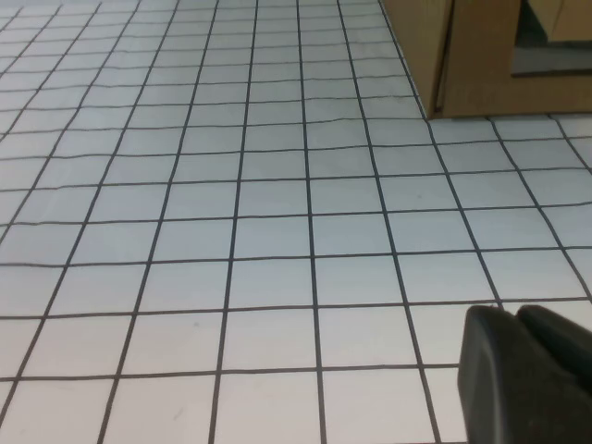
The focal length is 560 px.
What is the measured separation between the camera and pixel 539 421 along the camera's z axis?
0.075 metres

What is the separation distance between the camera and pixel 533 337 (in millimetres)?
101

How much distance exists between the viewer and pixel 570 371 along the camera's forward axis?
0.090m

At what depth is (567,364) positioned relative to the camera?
9.2 centimetres

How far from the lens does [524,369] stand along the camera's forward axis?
8.9 centimetres

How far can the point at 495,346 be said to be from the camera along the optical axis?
97mm

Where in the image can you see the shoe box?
(472, 55)

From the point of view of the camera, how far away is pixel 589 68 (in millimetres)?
417

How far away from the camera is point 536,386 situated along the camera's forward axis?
3.34 inches
